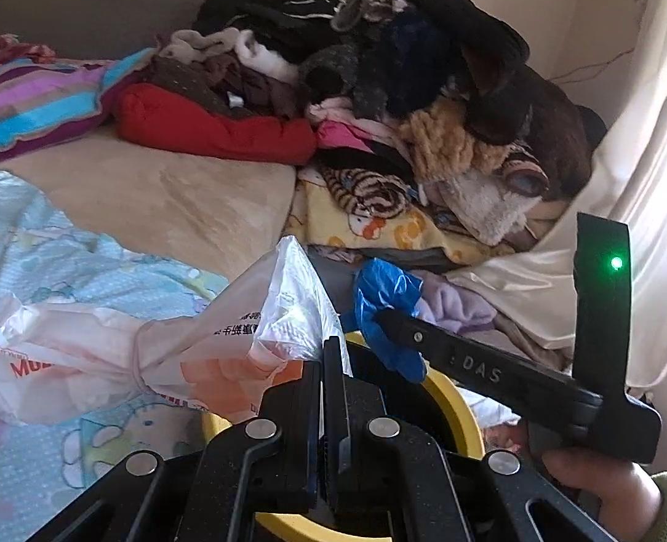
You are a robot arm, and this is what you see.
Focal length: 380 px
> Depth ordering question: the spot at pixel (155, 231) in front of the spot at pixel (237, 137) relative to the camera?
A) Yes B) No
A)
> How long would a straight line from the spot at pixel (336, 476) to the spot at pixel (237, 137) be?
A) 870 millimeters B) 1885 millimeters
A)
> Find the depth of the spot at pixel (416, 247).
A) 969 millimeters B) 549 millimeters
A)
